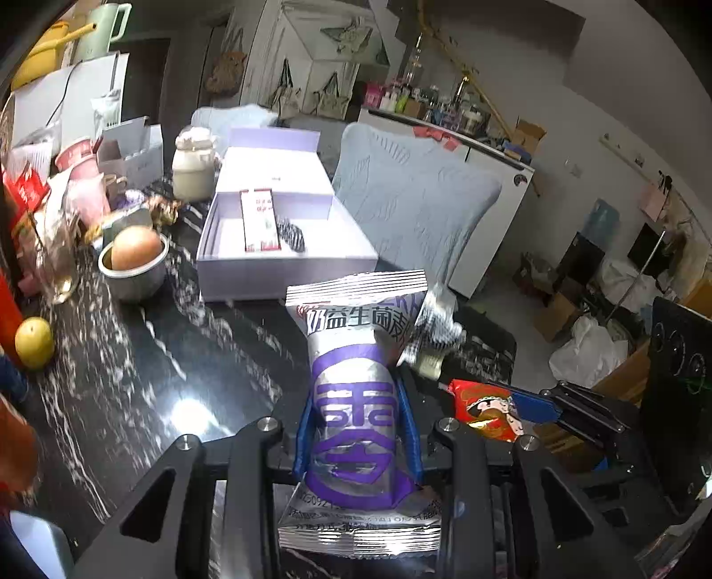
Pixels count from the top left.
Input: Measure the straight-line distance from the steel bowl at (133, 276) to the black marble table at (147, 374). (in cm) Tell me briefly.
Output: roughly 10.8 centimetres
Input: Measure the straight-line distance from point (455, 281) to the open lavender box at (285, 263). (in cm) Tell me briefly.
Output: roughly 163.0 centimetres
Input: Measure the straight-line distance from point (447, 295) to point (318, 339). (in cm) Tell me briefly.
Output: roughly 29.7 centimetres
